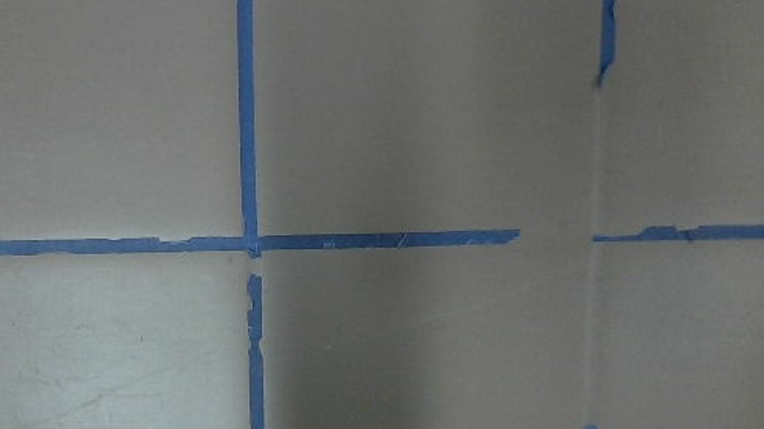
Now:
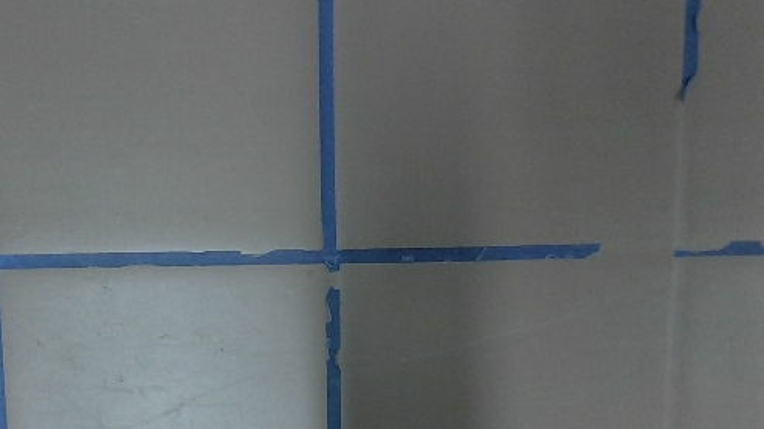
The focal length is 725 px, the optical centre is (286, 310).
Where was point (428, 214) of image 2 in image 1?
[349, 200]
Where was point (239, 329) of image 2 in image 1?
[159, 317]
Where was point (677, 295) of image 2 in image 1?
[596, 280]
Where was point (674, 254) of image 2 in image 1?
[592, 240]
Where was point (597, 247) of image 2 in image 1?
[517, 232]
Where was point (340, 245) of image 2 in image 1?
[260, 231]
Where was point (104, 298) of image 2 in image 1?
[18, 287]
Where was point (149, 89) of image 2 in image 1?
[61, 70]
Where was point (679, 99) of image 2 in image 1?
[597, 86]
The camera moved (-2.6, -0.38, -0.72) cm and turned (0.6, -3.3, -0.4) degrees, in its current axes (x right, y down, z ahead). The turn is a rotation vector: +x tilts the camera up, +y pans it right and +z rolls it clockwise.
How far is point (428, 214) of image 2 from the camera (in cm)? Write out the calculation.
Same point in image 1: (349, 200)
Lens distortion: small
Without the rotation = (349, 200) rotated by (-0.6, 3.3, 0.4) degrees = (392, 208)
Disparity in x = 392 - 428 = -36 px
Pixels from centre = 392 - 286 = 106 px
Depth = (focal length * move right - pixels from centre * move ahead) / disparity = (725 * (-2.6) - 106 * (-0.72)) / (-36) = (-1885 - (-76.32)) / (-36) = -1808.68 / (-36) = 50.2 cm
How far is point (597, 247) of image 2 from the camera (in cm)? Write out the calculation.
Same point in image 1: (517, 232)
Lens distortion: small
Without the rotation = (517, 232) rotated by (-0.6, 3.3, 0.4) degrees = (564, 240)
Disparity in x = 564 - 597 = -33 px
Pixels from centre = 564 - 286 = 278 px
Depth = (focal length * move right - pixels from centre * move ahead) / disparity = (725 * (-2.6) - 278 * (-0.72)) / (-33) = (-1885 - (-200.16)) / (-33) = -1684.84 / (-33) = 51.1 cm
